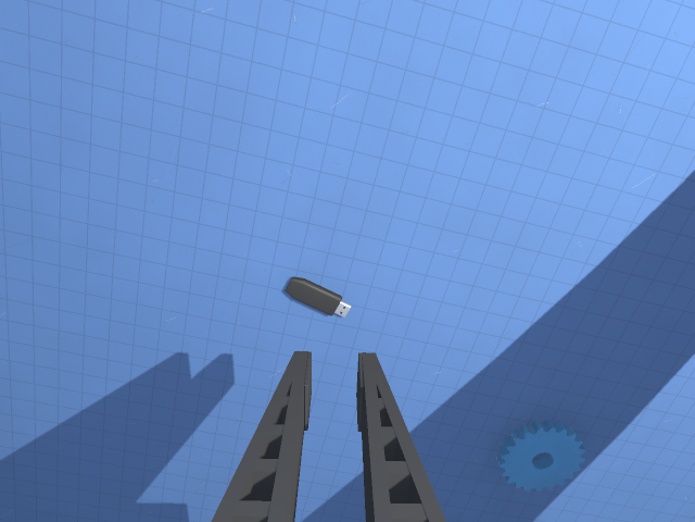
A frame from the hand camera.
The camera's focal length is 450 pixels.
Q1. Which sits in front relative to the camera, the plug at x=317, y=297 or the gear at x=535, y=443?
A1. The plug.

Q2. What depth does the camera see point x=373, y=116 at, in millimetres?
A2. Roughly 212 mm.

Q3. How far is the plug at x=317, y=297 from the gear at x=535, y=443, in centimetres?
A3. Roughly 16.9 cm.

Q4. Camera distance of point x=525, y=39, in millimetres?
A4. Roughly 201 mm.

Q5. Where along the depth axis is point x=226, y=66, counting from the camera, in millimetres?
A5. Roughly 203 mm.

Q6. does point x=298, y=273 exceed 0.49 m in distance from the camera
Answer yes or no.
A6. No.

